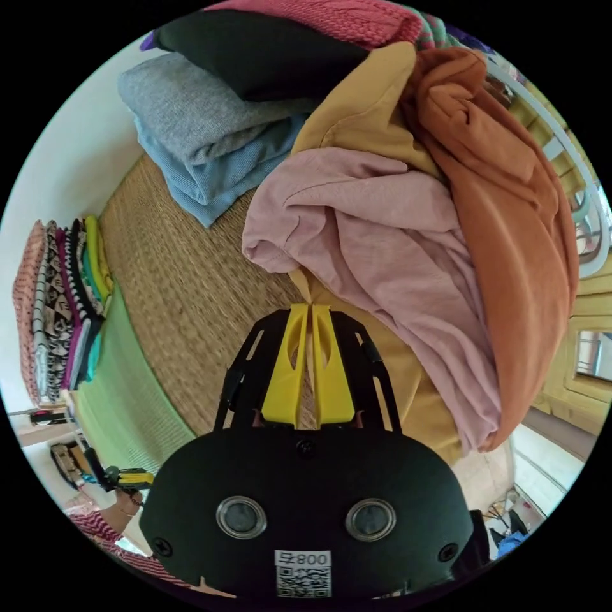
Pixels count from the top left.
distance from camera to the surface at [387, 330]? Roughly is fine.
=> around 6 inches
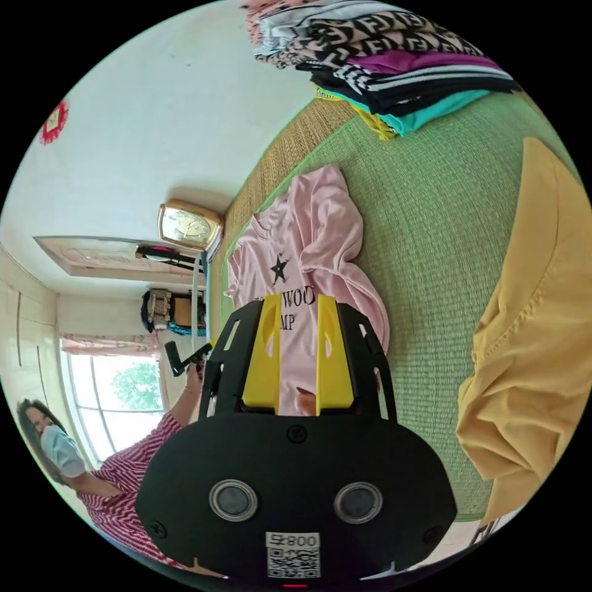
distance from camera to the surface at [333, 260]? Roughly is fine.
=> around 9 inches
